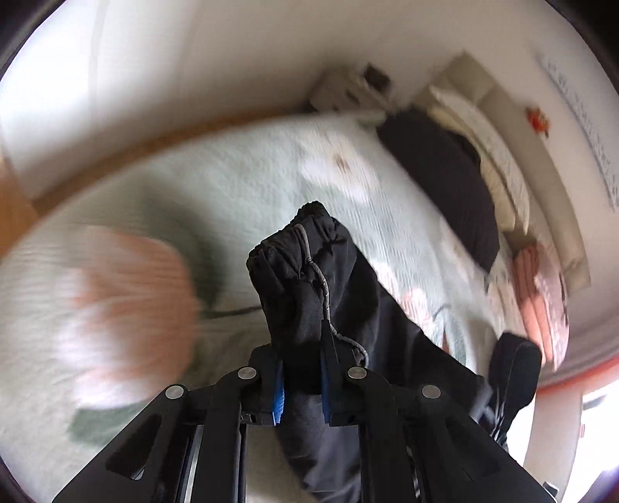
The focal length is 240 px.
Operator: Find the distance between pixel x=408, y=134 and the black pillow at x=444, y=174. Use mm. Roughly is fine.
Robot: 146
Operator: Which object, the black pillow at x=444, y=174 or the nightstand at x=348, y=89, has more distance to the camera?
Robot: nightstand
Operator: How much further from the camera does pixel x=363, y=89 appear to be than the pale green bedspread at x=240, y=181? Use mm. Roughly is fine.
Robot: 931
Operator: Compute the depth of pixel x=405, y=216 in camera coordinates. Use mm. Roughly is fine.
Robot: 424
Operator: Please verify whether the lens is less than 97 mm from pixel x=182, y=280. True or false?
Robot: False
